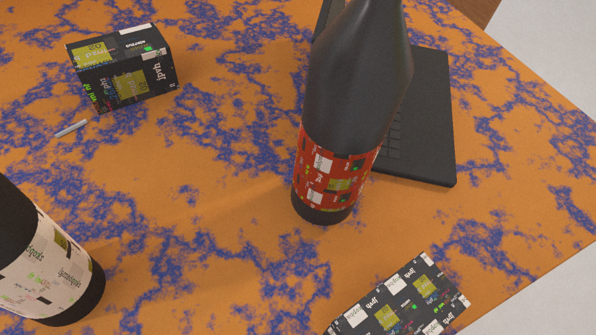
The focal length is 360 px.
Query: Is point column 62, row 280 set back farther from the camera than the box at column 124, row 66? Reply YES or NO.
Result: NO.
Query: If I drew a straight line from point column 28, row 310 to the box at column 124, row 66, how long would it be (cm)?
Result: A string stretched from point column 28, row 310 to the box at column 124, row 66 would measure 32.4 cm.
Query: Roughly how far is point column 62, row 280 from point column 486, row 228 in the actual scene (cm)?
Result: The actual distance between point column 62, row 280 and point column 486, row 228 is close to 49.4 cm.
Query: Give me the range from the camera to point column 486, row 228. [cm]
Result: In this image, the depth of point column 486, row 228 is roughly 48.4 cm.
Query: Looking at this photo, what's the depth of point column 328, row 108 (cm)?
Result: The camera depth at point column 328, row 108 is 29.9 cm.
